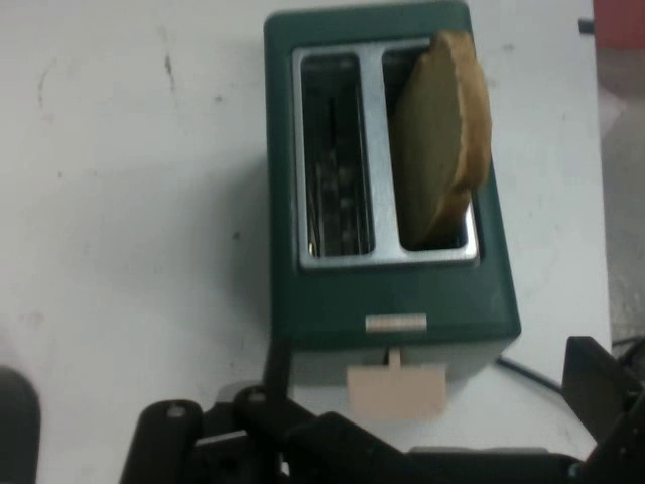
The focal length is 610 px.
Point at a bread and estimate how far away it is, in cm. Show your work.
Location: (439, 123)
Edges: (440, 32), (440, 244)
Size in the image = 244 − 32 = 212 px
Real size ≈ 11.1 cm
Depth = focal length × real size / size in the image = 610 × 11.1 / 212 = 31.9 cm
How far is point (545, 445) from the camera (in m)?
0.43
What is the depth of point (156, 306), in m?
0.48
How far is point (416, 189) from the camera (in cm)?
34.9
